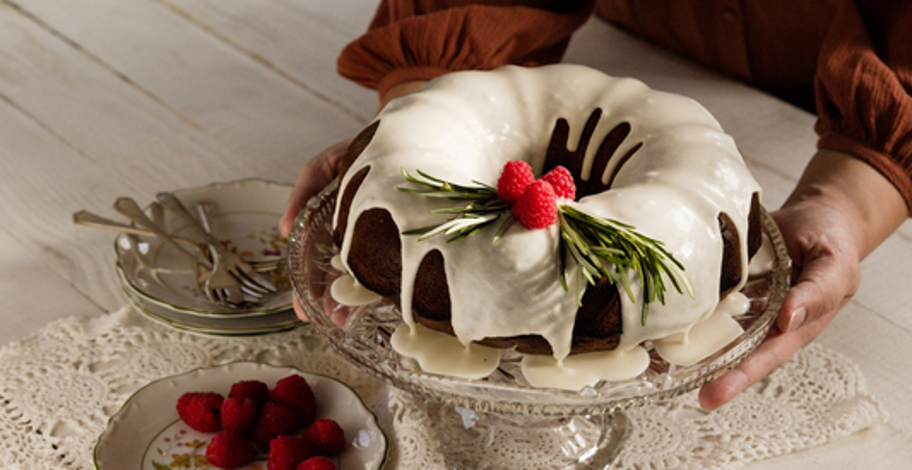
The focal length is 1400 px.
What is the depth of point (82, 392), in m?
0.912
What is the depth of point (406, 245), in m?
0.780
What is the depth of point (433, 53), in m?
1.064
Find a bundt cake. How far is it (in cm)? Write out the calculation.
Location: (522, 264)
Edges: (337, 205), (758, 209)
Size in pixels = sqrt((758 - 337)^2 + (209 - 205)^2) = 421 px
Real size: about 24.5 cm
Distance = focal length * real size / size in pixels = 1400 * 24.5 / 421 = 81.5 cm
